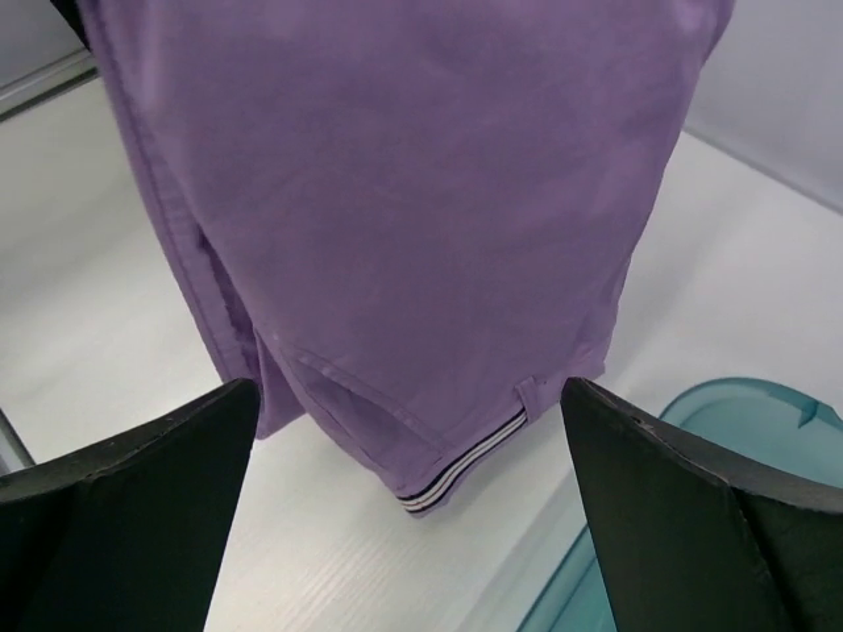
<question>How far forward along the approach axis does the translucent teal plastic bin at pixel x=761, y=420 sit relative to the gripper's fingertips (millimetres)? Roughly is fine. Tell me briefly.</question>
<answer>Around 91 millimetres to go.</answer>
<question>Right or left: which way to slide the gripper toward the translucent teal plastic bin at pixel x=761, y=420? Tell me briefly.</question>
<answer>Right, no doubt.</answer>
